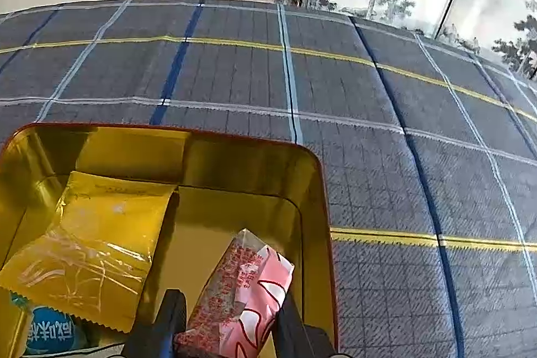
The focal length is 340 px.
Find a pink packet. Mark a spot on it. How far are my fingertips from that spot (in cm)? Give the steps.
Where the fingertips would meet: pixel (228, 301), depth ≈ 13.1 cm
Pink packet: pixel (241, 299), depth ≈ 10.0 cm
Forward = object depth − fingertip depth = 10.0 − 13.1 = -3.1 cm
Right of the fingertips ≈ 0.4 cm
Down from the fingertips ≈ -0.9 cm
Distance = √(forward² + right² + down²) = √((-3.1)² + 0.4² + (-0.9)²) = 3.3 cm
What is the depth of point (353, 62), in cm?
32.2
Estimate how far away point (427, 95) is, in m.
0.305
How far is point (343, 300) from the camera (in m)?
0.178
